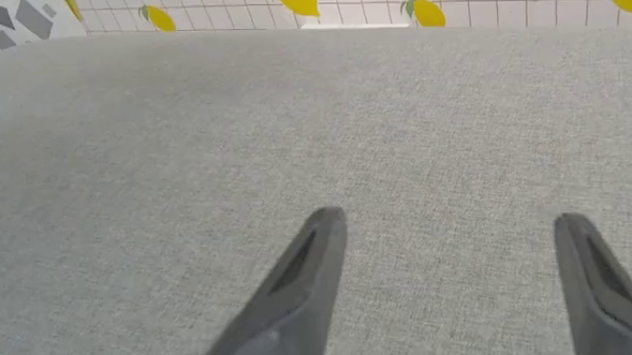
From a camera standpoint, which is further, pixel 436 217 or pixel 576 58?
pixel 576 58

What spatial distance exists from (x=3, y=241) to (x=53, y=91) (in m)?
0.182

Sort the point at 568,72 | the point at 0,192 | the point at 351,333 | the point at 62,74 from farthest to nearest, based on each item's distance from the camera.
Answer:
the point at 62,74 → the point at 0,192 → the point at 568,72 → the point at 351,333

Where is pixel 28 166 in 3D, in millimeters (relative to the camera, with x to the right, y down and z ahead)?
(-164, -6, 349)

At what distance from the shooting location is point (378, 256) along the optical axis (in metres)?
0.213

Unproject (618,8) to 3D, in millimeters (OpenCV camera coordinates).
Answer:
(457, -260, 732)

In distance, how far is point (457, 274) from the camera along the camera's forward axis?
194 mm

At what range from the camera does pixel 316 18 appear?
1.011 meters

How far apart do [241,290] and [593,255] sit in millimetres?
159

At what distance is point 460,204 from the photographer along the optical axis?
22.1 cm

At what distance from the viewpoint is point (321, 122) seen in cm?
30.2

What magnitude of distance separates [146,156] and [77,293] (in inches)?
3.70

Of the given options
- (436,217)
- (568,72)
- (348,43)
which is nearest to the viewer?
(436,217)

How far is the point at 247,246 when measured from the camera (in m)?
0.239

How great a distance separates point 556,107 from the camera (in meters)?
0.258

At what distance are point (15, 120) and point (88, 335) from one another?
0.789 feet

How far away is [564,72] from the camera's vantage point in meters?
0.285

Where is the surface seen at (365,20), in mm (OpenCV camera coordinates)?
(92, -283, 962)

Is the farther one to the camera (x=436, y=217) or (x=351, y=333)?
(x=436, y=217)

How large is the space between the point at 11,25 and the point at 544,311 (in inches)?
59.28

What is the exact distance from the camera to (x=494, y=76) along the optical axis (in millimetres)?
298

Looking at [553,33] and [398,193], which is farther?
[553,33]

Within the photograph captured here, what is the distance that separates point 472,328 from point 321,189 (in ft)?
0.345
